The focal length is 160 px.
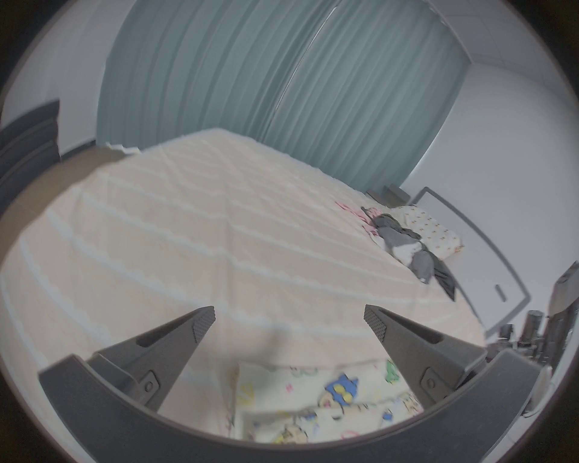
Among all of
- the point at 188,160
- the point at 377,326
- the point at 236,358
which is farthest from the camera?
the point at 188,160

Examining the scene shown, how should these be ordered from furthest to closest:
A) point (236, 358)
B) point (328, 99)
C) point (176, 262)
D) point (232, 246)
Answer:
1. point (328, 99)
2. point (232, 246)
3. point (176, 262)
4. point (236, 358)

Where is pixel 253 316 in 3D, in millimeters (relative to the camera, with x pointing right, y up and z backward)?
(-42, -101, -171)

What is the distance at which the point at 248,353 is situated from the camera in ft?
0.446

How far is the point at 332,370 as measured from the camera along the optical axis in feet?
0.496

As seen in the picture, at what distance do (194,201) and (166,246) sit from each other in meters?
0.123

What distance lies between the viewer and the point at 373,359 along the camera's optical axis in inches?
7.18

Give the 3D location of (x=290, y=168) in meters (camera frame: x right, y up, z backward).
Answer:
(0.009, 0.319, -0.761)

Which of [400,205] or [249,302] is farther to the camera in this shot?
[400,205]

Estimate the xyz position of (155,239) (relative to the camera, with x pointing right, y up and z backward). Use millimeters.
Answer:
(-185, -11, -177)

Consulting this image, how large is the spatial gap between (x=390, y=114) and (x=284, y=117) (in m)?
1.029

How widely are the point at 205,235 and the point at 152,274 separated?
98 mm

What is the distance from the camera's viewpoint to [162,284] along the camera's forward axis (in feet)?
0.471

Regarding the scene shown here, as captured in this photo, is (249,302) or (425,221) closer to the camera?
(249,302)

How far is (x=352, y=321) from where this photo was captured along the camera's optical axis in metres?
0.227

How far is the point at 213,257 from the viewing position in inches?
8.11

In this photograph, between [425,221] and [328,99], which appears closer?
[328,99]

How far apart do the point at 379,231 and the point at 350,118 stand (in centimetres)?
115.1

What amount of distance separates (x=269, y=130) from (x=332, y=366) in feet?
4.615

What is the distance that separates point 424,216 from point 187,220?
68.86 inches

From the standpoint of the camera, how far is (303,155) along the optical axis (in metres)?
1.316

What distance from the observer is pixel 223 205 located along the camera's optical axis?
0.304 meters

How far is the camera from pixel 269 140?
1189 mm
